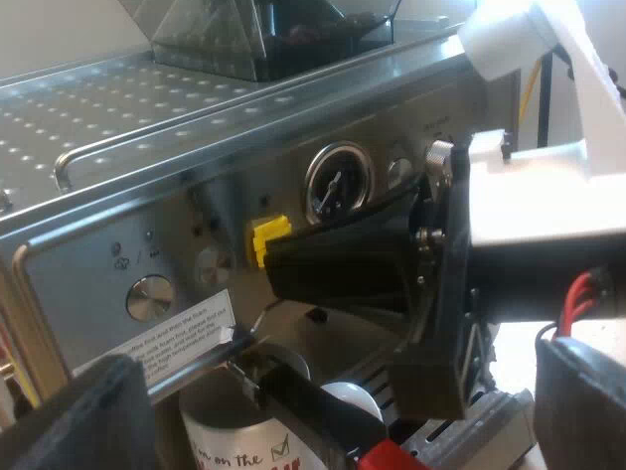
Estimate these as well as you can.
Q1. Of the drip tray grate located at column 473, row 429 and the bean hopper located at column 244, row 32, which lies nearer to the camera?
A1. the bean hopper

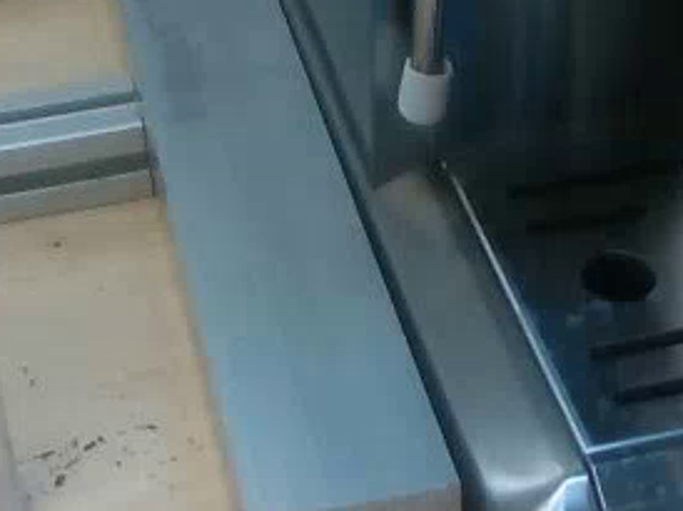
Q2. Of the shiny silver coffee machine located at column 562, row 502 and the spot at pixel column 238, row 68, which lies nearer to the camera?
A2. the shiny silver coffee machine located at column 562, row 502

